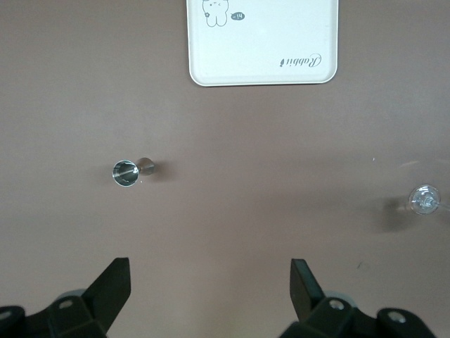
offset from gripper axis to the jigger at (127,170) ... 171 millimetres to the left, 35 millimetres up.
